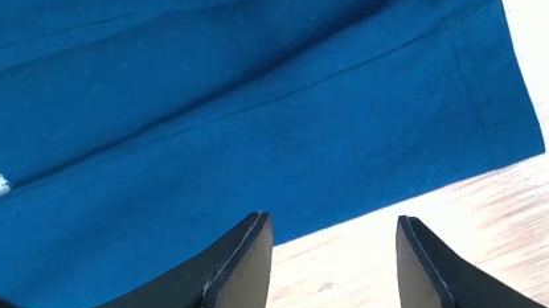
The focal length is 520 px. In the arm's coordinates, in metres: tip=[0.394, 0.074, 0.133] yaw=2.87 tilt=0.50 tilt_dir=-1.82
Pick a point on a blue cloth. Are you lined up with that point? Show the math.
Blue cloth: at (181, 40)
Where the gripper would land: (338, 117)
Gap right in the picture ≈ -0.074 m
Gap up in the picture ≈ 0.038 m
Picture right, in the arm's axes = (cos(yaw), sin(yaw)) = (cos(2.87), sin(2.87)) = (-0.963, 0.268)
Picture up, in the arm's axes = (-sin(yaw), cos(yaw)) = (-0.268, -0.963)
Move = gap right × picture right + gap up × picture up = -0.074 × (-0.963, 0.268) + 0.038 × (-0.268, -0.963) = (0.061, -0.056) m
Goal = tip + move = (0.394, 0.074) + (0.061, -0.056) = (0.455, 0.018) m
Distance to move = √(0.061² + (-0.056)²) = 0.083 m
Lined up (within 0.02 m)? 0.083 ≥ 0.02, so no
